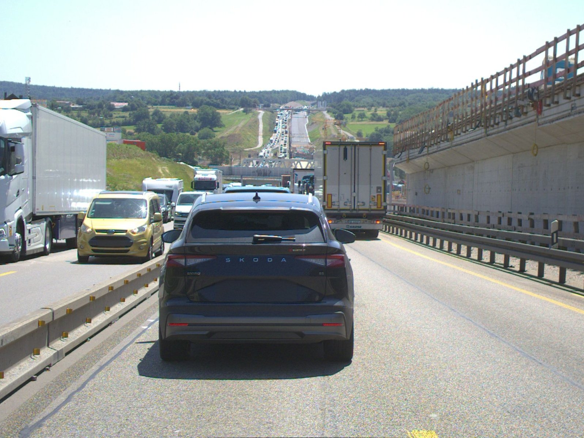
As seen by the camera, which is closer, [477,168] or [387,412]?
[387,412]

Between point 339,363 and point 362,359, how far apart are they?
1.73ft

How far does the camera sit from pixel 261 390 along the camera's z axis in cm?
1014

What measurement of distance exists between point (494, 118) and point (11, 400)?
4132 cm

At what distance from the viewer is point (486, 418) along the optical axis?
29.1ft

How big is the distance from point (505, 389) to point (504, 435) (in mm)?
2098

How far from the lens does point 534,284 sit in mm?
23686

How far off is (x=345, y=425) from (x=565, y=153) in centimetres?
3520

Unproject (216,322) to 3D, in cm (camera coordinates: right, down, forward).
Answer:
(-64, 88, 1062)

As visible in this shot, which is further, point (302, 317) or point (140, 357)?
point (140, 357)

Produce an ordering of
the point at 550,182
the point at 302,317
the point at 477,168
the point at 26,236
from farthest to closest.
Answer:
the point at 477,168 → the point at 550,182 → the point at 26,236 → the point at 302,317

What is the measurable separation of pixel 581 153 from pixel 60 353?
30179 millimetres

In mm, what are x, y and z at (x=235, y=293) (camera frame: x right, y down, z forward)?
(-483, 633, 10758)

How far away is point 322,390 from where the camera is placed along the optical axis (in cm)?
1016

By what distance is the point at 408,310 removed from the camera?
1762cm

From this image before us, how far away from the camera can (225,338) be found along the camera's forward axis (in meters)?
10.8

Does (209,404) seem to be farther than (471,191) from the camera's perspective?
No

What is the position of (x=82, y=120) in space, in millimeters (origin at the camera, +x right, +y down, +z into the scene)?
(-6309, -2949, 37720)

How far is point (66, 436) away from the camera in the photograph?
8.13 meters

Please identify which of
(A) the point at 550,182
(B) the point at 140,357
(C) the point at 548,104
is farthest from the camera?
(A) the point at 550,182

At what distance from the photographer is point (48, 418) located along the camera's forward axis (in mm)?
8773

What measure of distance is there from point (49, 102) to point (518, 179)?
23861mm

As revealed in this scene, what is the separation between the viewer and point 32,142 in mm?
30322
